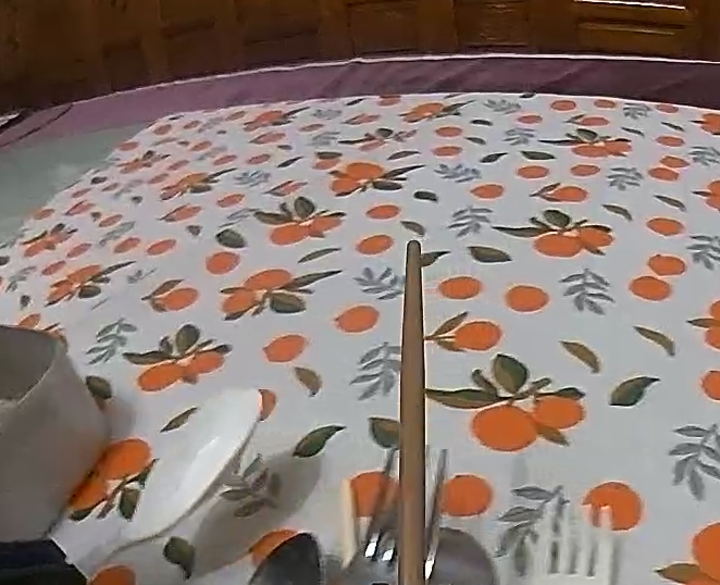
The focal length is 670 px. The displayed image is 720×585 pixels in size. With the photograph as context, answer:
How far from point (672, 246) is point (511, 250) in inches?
3.51

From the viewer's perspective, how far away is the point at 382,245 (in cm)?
38.8

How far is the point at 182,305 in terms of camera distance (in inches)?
14.97

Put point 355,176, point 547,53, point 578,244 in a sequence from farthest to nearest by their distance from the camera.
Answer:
point 547,53
point 355,176
point 578,244

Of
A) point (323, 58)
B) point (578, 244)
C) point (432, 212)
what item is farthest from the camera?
point (323, 58)

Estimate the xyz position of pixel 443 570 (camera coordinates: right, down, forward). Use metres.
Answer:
(0.026, 0.087, 0.198)

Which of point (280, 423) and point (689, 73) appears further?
point (689, 73)

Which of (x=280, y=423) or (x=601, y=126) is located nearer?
(x=280, y=423)

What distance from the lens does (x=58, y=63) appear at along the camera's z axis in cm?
168.8

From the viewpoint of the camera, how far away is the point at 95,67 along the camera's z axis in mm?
1631

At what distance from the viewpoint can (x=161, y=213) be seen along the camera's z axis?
1.661 ft

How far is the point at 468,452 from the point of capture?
0.244 m

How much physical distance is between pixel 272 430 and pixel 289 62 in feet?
4.058

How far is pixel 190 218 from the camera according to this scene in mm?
484

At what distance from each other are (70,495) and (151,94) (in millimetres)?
1330

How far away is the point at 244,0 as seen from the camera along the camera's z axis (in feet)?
4.511

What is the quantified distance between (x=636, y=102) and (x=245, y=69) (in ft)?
3.539

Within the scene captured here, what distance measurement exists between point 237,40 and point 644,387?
136.6cm

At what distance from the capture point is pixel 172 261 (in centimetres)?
42.6

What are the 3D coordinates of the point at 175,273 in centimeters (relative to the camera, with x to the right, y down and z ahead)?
(-11.4, -1.5, 40.8)

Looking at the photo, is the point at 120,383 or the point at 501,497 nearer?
the point at 501,497

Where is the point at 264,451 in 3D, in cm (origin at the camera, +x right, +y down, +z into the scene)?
(-3.9, 6.4, 26.7)

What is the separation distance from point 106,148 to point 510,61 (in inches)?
26.41
